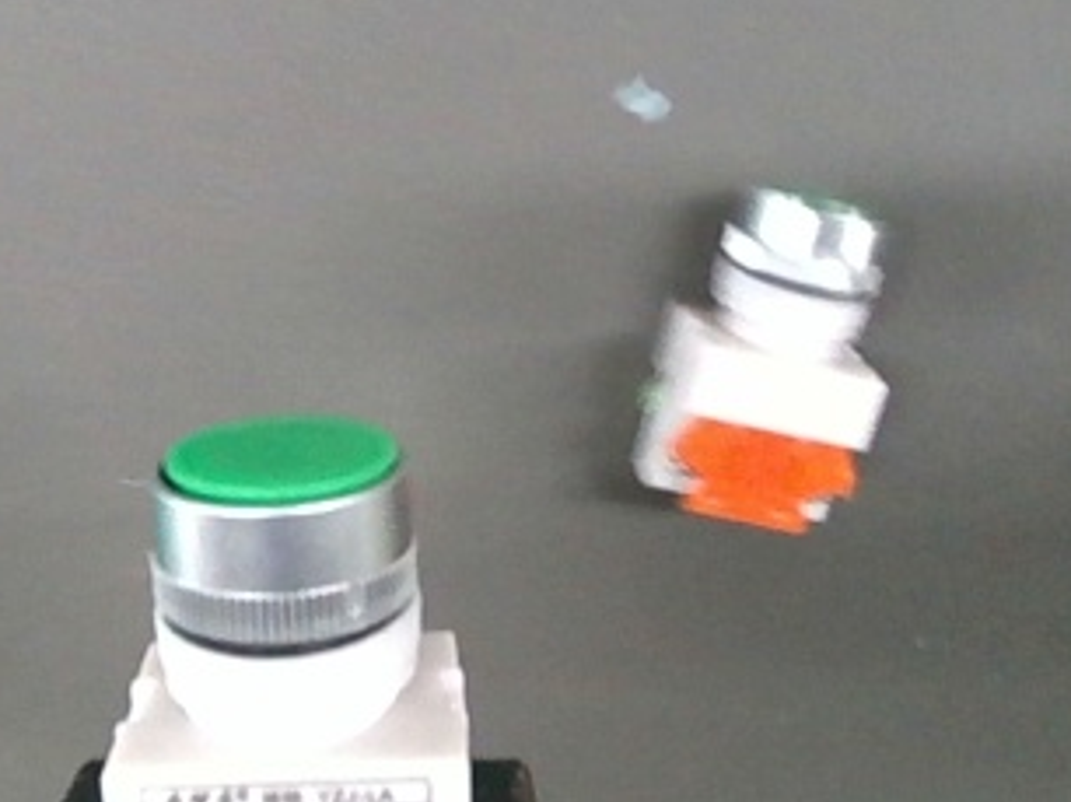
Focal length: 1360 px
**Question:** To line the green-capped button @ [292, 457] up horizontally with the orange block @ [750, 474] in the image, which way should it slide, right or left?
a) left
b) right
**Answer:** b)

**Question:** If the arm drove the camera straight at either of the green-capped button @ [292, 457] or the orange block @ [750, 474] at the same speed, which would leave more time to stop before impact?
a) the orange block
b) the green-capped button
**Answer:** a)

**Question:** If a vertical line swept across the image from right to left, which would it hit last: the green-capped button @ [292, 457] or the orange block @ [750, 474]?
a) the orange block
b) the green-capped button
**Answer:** b)

